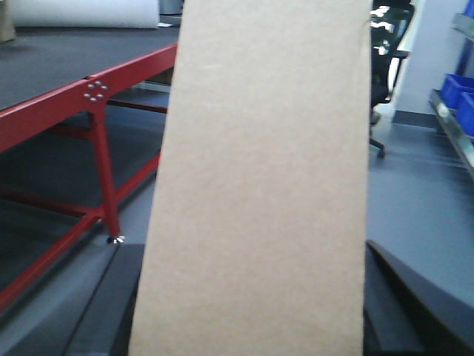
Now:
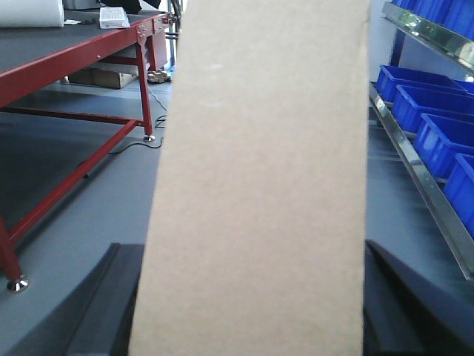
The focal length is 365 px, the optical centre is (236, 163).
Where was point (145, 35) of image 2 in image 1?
hidden
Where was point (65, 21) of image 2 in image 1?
[159, 24]
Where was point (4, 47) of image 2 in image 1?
[116, 43]
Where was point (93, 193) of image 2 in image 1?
hidden
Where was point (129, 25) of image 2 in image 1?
hidden
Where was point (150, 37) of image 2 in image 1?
hidden
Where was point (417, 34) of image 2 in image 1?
out of view
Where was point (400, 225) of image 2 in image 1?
[456, 225]
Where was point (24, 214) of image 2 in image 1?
[115, 186]
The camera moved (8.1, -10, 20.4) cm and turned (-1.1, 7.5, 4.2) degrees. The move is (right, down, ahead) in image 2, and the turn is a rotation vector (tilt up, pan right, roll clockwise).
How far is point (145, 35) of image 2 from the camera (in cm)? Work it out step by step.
Match in image 1: hidden, so can't triangulate
Depth by eye ≈ 222.5 cm
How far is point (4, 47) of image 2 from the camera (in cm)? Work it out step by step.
Match in image 1: (116, 43)
Lens distortion: small
With the camera's turn undone = (116, 43) rotated by (1.1, -7.5, -4.2) degrees = (50, 40)
Disparity in x = 50 - 4 = 46 px
Pixels from centre = 50 - 236 = -186 px
Depth = (focal length · move right - pixels from centre · move ahead) / disparity = (365 · 8.1 - (-186) · 20.4) / 46 = (2956.5 - (-3794.4)) / 46 = 6750.9 / 46 = 146.8 cm
